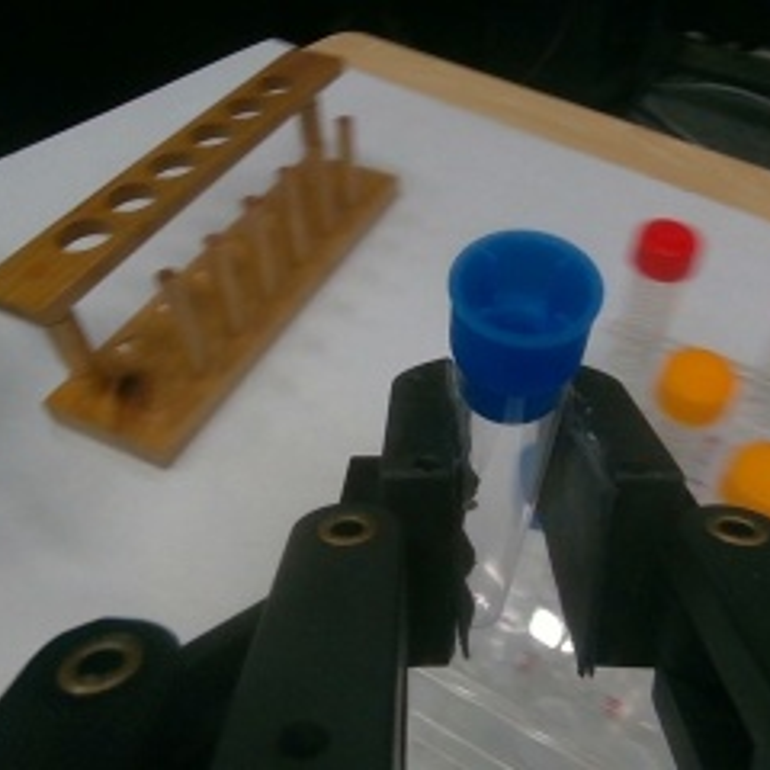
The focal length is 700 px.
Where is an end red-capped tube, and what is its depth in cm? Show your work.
Location: (665, 242)
Endpoints: (637, 241), (694, 261)
Apparent size = sqrt((694 - 637)^2 + (261 - 241)^2) = 60 px
Actual size: about 1.8 cm
Distance = focal length * actual size / apparent size = 700 * 1.8 / 60 = 21.0 cm
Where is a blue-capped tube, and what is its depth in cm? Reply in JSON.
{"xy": [524, 280], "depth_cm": 6.4}
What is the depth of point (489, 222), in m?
0.437
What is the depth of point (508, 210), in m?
0.448
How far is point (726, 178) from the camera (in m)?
0.508
